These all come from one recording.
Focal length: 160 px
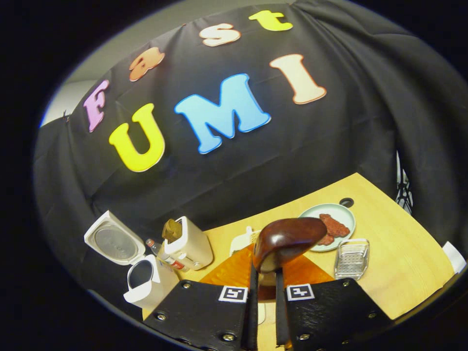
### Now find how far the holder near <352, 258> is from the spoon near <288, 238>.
around 390 millimetres

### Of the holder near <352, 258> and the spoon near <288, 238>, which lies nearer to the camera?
the spoon

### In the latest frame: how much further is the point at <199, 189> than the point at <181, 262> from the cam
around 246 millimetres

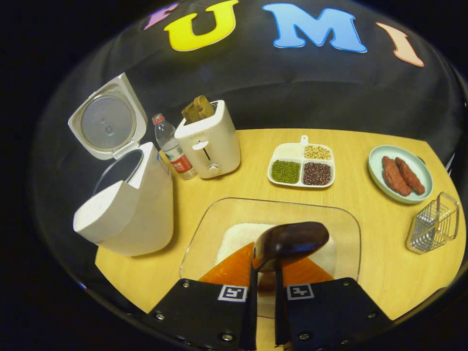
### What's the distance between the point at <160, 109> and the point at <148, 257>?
around 699 millimetres

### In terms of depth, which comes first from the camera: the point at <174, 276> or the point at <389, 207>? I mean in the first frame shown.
the point at <389, 207>

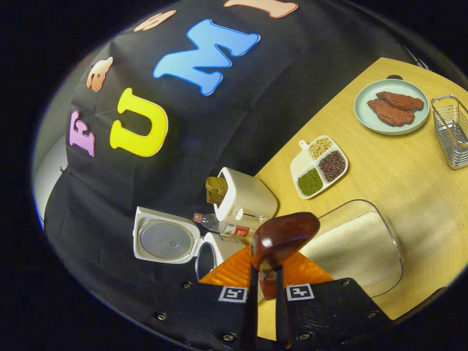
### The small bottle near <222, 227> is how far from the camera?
around 449 millimetres

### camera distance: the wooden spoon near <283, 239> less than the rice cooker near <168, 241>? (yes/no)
yes

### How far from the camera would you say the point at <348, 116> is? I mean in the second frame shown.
around 429 millimetres

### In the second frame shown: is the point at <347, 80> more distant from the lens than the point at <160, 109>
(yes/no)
no

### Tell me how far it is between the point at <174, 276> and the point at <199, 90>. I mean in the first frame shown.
around 867 millimetres

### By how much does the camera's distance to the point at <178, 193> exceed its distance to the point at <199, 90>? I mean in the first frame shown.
around 174 millimetres

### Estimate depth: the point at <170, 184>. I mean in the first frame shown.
around 719 millimetres

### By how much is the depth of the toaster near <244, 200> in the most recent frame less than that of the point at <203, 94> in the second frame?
150 millimetres

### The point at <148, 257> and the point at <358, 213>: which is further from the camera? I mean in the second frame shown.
the point at <148, 257>

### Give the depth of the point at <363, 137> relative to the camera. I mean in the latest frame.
around 266 millimetres

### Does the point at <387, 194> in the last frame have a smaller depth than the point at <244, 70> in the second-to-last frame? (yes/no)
yes

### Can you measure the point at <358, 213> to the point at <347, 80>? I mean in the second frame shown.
around 489 millimetres

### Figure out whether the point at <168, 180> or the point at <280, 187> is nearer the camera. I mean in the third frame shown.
the point at <280, 187>

